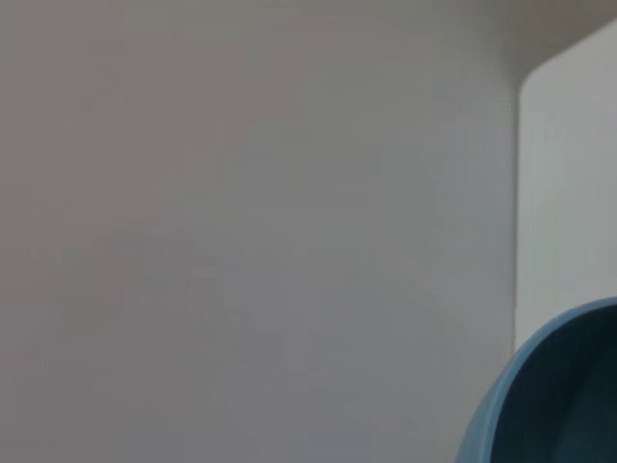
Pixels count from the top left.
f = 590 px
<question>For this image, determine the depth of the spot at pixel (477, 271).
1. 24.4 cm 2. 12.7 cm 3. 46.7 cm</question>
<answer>3</answer>
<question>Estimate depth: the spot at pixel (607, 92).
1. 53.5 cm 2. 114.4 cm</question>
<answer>1</answer>
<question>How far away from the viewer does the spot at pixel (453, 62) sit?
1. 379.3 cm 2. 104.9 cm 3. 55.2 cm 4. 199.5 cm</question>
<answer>3</answer>
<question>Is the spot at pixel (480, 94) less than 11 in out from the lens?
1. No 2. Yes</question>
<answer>1</answer>
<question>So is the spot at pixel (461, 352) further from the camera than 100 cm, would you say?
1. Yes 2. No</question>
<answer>2</answer>
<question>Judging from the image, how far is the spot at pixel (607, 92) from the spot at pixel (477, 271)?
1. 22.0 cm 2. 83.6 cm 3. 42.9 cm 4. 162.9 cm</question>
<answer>1</answer>
